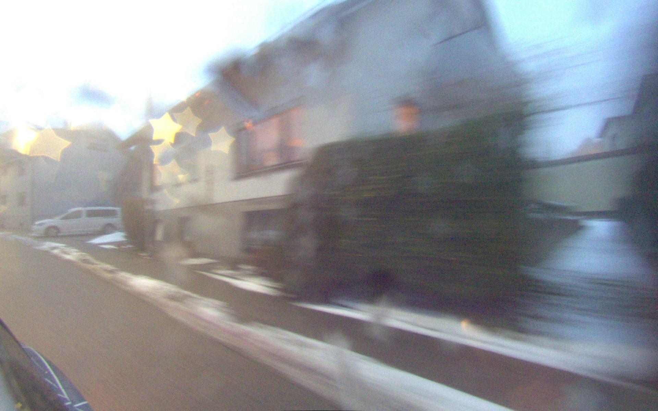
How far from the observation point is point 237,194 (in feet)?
30.9

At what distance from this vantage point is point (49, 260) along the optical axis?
10933 mm

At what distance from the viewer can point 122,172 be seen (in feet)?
119

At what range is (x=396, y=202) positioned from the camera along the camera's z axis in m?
4.24

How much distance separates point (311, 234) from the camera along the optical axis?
16.6 ft

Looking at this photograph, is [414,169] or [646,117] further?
[414,169]

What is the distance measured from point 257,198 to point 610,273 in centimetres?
701

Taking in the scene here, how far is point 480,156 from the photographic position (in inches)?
142

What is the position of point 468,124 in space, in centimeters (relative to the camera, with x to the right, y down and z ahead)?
(160, -86, 376)

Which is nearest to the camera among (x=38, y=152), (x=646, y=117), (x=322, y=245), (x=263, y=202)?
(x=646, y=117)

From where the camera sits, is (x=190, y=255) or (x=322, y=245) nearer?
(x=322, y=245)

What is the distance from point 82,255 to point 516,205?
41.4 feet

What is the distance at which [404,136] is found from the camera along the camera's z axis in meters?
4.27

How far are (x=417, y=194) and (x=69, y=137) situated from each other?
37.5 m

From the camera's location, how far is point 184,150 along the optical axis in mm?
12192

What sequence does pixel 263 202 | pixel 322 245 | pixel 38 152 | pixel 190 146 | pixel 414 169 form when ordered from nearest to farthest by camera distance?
pixel 414 169
pixel 322 245
pixel 263 202
pixel 190 146
pixel 38 152

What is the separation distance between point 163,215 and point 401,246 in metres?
11.7

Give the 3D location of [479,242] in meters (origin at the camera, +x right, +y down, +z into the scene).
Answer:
(1.62, 0.39, 3.56)

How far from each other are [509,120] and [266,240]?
6.48m

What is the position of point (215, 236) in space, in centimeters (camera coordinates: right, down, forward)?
(-328, 94, 1032)

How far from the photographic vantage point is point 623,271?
14.8 feet

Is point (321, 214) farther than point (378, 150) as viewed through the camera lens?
Yes

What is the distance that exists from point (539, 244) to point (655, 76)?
5.37 ft
